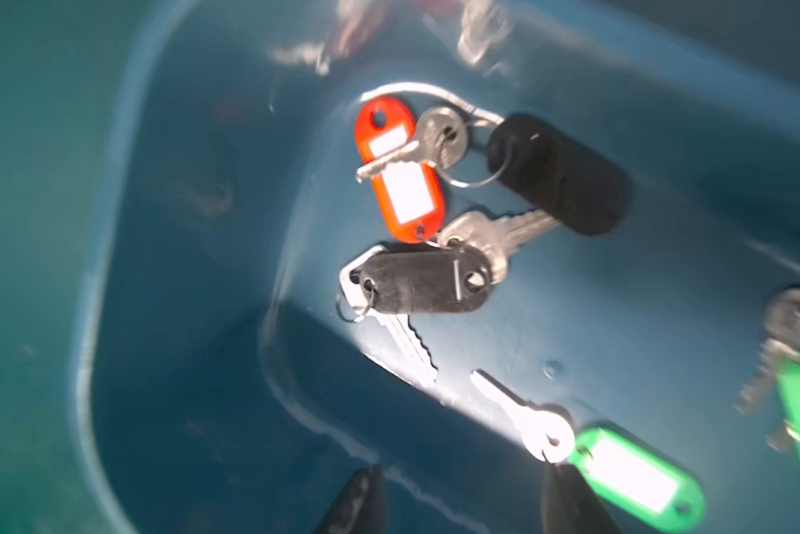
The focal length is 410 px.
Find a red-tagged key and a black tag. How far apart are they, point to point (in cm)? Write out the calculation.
Red-tagged key: at (409, 193), depth ≈ 14.0 cm
Black tag: at (557, 173), depth ≈ 13.1 cm
Offset in the image plane ≈ 4.9 cm
Depth offset = 14.0 - 13.1 = 0.9 cm
Straight-line distance = sqrt(offset in the image plane^2 + depth offset^2) = sqrt(4.9^2 + 0.9^2) = 5.0 cm
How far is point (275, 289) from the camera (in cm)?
15.6
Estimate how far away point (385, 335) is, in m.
0.16
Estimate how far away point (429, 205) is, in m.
0.14
